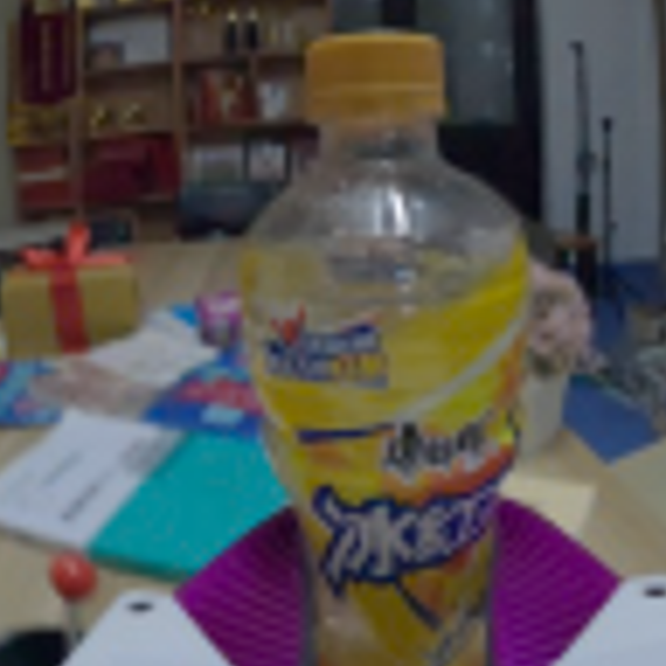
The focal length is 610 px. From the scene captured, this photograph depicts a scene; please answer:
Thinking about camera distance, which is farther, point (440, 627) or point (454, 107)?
point (454, 107)

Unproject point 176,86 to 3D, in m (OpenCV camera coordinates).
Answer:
(-0.726, -1.082, 2.514)

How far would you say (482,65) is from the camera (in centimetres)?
278.7

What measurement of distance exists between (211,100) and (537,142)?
1.650m

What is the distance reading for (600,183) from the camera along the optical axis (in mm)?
2944

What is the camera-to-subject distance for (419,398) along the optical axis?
98 millimetres

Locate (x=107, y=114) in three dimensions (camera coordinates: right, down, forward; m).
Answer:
(-1.083, -0.988, 2.585)

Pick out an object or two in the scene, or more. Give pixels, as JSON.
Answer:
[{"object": "purple sheet", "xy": [509, 613]}]

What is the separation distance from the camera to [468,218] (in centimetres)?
9.8

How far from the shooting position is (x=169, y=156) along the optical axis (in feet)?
8.676

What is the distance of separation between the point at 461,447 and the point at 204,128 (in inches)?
107.62

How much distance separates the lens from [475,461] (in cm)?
10.7

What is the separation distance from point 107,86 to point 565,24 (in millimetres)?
2343

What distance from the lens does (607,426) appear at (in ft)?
6.450

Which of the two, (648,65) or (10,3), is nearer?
(10,3)

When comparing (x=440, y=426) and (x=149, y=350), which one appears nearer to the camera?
(x=440, y=426)

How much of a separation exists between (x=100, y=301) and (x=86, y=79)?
2.327m

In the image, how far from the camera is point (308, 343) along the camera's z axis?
0.097 metres
